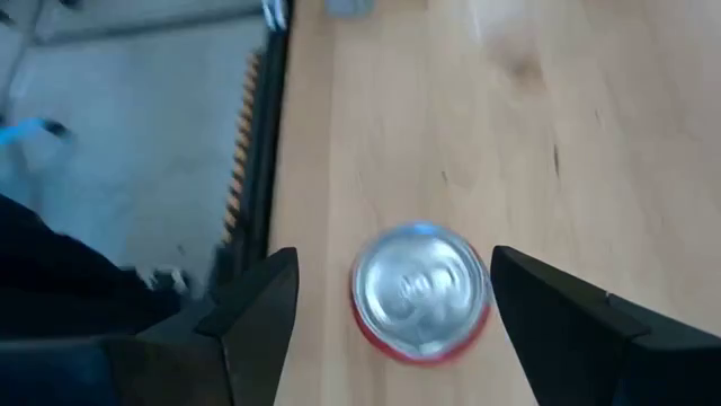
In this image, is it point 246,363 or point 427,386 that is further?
point 427,386

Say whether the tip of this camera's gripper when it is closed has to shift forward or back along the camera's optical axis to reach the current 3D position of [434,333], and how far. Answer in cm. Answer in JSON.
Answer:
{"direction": "forward", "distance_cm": 3.3}

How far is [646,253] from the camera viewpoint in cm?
25.2

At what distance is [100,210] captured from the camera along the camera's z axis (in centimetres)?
135.2

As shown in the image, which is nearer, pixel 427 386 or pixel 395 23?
pixel 427 386

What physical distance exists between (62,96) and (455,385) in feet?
6.973

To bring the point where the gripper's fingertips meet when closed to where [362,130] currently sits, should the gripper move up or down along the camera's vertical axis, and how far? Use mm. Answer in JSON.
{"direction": "up", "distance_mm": 85}

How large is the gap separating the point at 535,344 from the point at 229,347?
0.220ft

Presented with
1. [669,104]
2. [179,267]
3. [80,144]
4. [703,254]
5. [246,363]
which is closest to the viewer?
[246,363]

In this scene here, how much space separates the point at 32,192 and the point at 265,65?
64.64 inches

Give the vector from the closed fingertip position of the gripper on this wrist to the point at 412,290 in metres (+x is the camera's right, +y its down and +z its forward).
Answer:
(0.011, 0.017, 0.040)

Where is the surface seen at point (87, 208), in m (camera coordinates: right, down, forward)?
(-1.035, 0.012, 1.370)

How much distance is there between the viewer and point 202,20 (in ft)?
5.440

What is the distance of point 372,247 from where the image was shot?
162 mm

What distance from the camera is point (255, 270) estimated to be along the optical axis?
86mm

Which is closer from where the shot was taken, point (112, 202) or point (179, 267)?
point (179, 267)

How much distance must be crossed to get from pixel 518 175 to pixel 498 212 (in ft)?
0.116

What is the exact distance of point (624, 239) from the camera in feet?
0.843

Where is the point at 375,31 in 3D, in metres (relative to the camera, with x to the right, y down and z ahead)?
(0.016, -0.175, 0.367)

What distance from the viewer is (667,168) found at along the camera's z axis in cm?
26.9

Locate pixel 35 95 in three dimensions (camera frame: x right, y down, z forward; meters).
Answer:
(-1.544, -0.521, 1.717)

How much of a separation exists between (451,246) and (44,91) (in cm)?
225.6

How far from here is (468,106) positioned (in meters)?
0.317

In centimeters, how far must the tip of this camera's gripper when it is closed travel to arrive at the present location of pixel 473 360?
17.7

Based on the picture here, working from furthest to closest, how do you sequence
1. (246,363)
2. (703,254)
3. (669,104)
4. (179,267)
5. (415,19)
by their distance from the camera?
(179,267) → (415,19) → (669,104) → (703,254) → (246,363)

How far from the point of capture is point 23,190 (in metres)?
1.471

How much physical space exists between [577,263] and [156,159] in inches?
58.85
